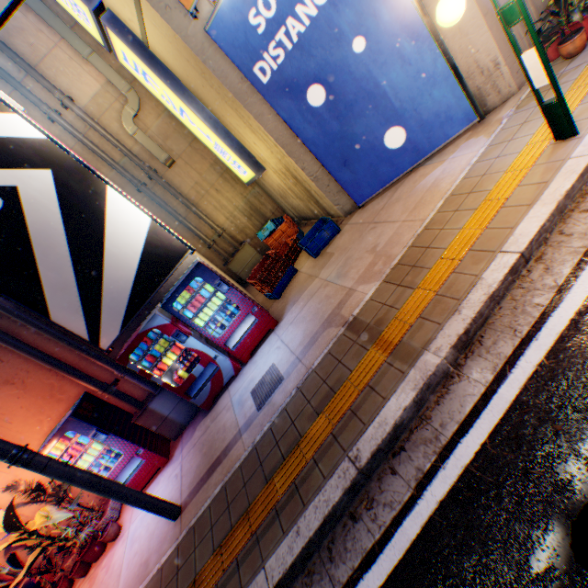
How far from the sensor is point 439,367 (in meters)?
2.97

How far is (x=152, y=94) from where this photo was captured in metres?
8.19

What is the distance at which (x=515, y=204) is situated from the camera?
3508mm

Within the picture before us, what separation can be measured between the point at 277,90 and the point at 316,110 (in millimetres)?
806

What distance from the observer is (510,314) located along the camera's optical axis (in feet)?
9.62

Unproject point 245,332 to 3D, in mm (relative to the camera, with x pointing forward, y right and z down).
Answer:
(6078, -997, 788)

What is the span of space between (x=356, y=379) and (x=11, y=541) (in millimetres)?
6728

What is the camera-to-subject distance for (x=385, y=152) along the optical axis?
588cm

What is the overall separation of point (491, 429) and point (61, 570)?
7846mm

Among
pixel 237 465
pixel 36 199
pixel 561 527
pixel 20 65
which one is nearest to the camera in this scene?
pixel 561 527

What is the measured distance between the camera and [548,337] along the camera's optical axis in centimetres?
258

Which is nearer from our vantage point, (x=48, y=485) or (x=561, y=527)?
(x=561, y=527)

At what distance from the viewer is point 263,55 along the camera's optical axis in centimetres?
521

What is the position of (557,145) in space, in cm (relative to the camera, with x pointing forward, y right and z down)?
(361, 323, -182)

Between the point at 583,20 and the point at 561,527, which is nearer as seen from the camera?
the point at 561,527

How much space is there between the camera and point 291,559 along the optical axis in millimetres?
2803

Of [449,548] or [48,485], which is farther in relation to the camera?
[48,485]

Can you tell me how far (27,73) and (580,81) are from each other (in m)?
11.3

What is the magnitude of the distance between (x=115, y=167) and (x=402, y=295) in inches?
332

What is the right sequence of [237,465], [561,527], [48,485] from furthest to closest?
[48,485] > [237,465] > [561,527]

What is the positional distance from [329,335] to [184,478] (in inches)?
144

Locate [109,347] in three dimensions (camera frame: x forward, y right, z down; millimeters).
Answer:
(5891, -3691, 1077)

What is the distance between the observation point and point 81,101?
7914 millimetres
